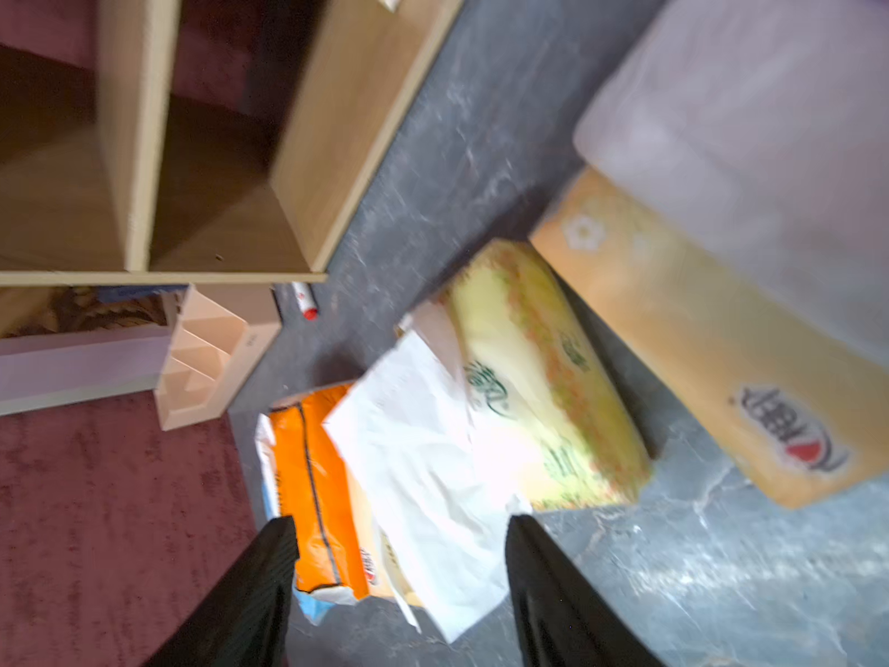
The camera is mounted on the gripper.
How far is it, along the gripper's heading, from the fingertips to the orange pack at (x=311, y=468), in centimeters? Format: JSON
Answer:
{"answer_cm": 15.4}
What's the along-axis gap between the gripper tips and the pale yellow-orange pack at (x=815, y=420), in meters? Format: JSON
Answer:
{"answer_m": 0.024}
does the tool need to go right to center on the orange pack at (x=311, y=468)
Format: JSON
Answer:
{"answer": false}
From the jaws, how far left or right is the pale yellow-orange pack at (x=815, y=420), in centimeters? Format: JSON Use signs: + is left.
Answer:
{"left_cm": -12.2}
